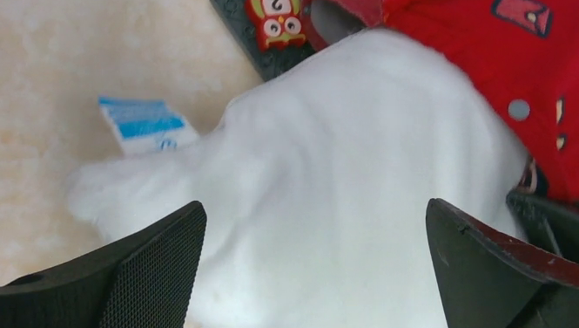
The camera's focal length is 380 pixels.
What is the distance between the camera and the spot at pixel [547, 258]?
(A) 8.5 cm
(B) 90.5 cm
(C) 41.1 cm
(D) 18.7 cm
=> A
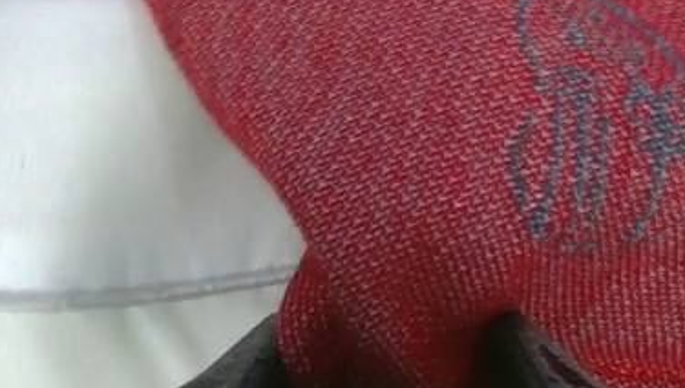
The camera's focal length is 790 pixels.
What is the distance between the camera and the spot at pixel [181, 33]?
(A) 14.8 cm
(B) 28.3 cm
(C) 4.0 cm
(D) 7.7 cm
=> A
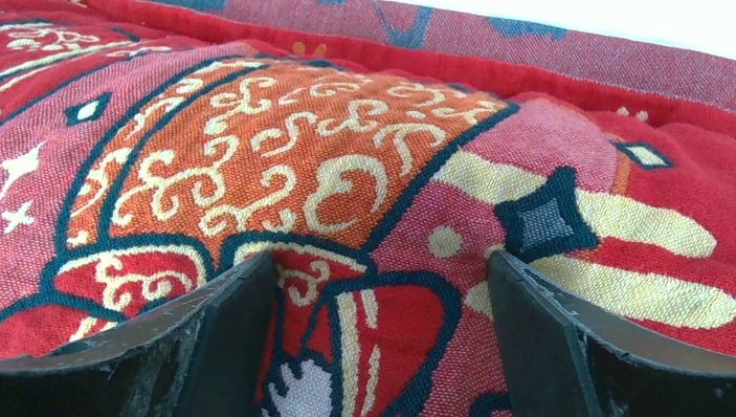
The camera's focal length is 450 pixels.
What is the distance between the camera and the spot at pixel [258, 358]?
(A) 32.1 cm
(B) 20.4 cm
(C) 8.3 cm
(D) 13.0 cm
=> D
